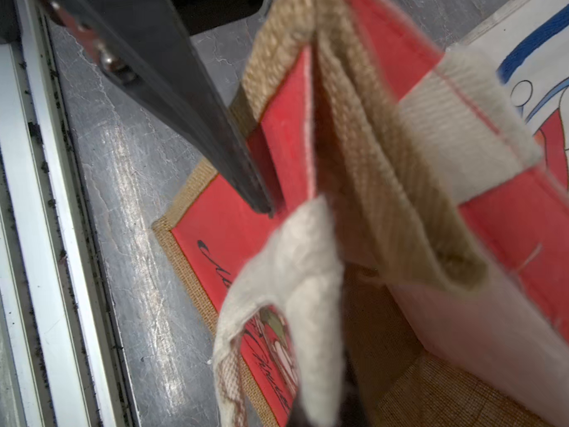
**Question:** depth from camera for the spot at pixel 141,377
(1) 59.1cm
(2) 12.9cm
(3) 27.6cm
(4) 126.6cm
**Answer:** 3

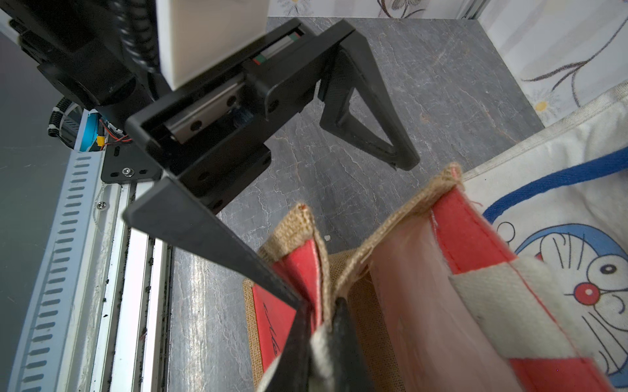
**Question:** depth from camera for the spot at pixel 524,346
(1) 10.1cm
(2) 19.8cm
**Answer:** 1

